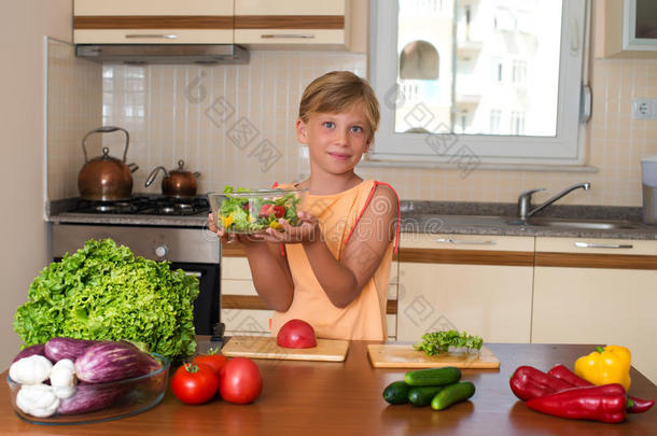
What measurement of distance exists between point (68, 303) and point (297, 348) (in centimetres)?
47

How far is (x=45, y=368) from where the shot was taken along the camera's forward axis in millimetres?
1022

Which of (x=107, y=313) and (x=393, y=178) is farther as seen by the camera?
(x=393, y=178)

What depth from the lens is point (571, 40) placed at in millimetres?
3414

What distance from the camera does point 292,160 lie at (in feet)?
11.5

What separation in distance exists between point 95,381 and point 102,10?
2.56 m

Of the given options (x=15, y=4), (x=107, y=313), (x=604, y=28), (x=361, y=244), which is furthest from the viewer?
(x=604, y=28)

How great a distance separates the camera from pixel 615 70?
3371 mm

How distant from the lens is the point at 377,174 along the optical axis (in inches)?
138

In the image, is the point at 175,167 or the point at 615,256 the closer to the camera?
the point at 615,256

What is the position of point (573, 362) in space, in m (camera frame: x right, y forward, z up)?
(0.50, 1.42, -0.29)

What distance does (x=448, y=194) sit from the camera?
348 centimetres

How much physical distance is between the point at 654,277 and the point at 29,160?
103 inches

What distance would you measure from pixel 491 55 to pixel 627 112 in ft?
2.32

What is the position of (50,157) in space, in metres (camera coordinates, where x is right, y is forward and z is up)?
(-1.22, 3.07, 0.26)

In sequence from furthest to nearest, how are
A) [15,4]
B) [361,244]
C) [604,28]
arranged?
1. [604,28]
2. [15,4]
3. [361,244]

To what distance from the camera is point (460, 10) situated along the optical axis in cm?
345

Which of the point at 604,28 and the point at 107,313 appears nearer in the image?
the point at 107,313

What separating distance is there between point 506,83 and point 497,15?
33 cm

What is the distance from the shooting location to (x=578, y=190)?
135 inches

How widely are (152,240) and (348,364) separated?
1.79 m

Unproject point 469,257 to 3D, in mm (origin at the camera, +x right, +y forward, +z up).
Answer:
(583, 2898, -165)

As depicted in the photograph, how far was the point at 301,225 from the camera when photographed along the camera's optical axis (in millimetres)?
1383
